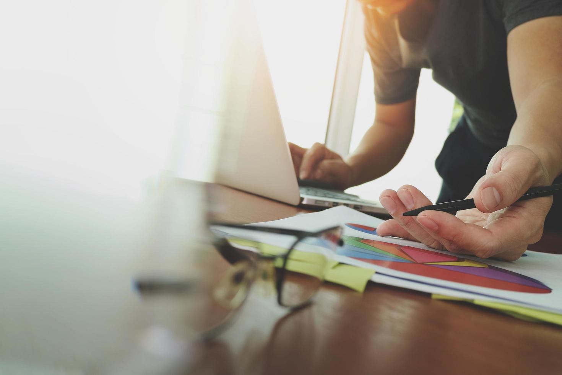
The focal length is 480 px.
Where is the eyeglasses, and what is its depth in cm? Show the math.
Location: (254, 268)
Edges: (141, 290), (340, 239)
Size in the image = √((340 − 141)² + (290 − 239)²) = 205 px
True size ≈ 11.5 cm
Depth = focal length × true size ÷ size in the image = 480 × 11.5 ÷ 205 = 26.9 cm
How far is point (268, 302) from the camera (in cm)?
27.4
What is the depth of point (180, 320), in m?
0.22
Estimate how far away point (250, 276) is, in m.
0.25
